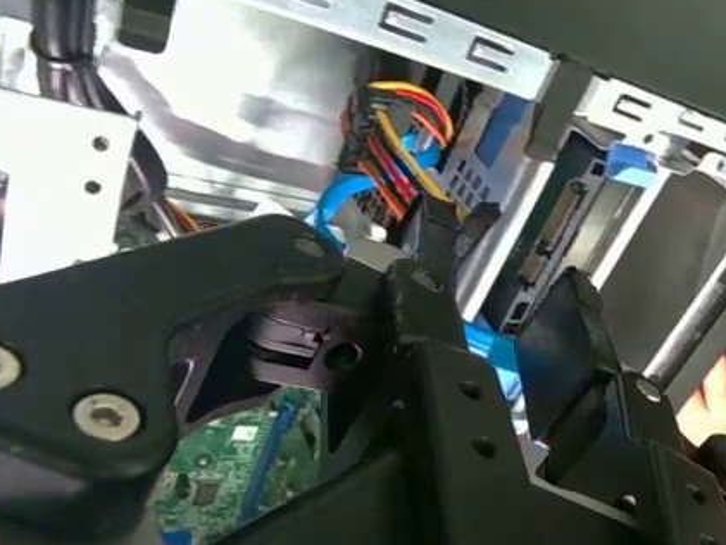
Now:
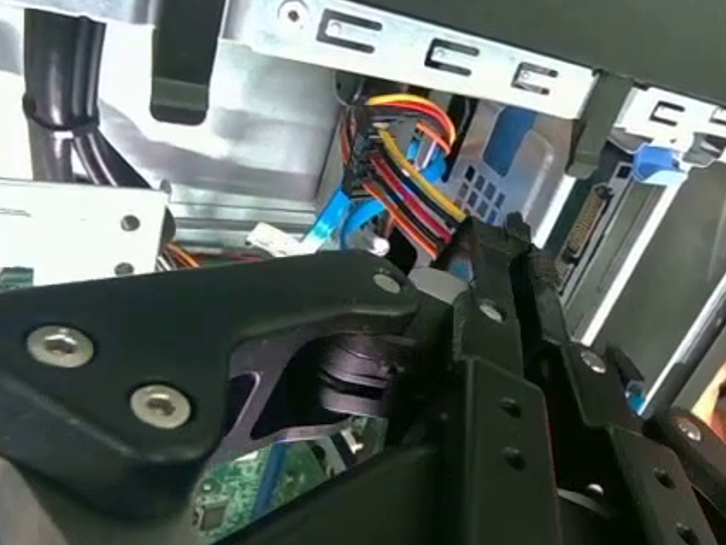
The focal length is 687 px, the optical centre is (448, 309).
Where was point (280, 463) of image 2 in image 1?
[275, 446]
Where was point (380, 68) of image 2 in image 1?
[338, 25]
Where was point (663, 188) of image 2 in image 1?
[640, 191]
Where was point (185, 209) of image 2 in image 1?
[206, 186]
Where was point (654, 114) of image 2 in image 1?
[617, 107]
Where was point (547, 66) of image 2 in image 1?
[502, 43]
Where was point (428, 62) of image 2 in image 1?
[383, 25]
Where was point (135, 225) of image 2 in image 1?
[105, 146]
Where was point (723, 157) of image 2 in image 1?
[702, 167]
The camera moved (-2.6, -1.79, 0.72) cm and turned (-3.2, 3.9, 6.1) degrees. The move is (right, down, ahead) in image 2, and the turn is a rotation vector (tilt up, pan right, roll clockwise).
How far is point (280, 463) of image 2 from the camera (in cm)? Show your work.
Match in image 1: (275, 446)
Lens distortion: small
Without the rotation = (275, 446) rotated by (3.2, -3.9, -6.1) degrees = (240, 429)
Shift in x = 240 - 280 = -40 px
Pixels from centre = 240 - 448 = -208 px
Depth = (focal length * move right - pixels from centre * move ahead) / shift = (687 * (-2.6) - (-208) * 0.72) / (-40) = (-1786.2 - (-149.76)) / (-40) = -1636.44 / (-40) = 40.9 cm
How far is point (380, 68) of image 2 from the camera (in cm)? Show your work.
Match in image 1: (338, 25)
Lens distortion: small
Without the rotation = (338, 25) rotated by (3.2, -3.9, -6.1) degrees = (253, -9)
Shift in x = 253 - 380 = -127 px
Pixels from centre = 253 - 448 = -195 px
Depth = (focal length * move right - pixels from centre * move ahead) / shift = (687 * (-2.6) - (-195) * 0.72) / (-127) = (-1786.2 - (-140.4)) / (-127) = -1645.8 / (-127) = 13.0 cm
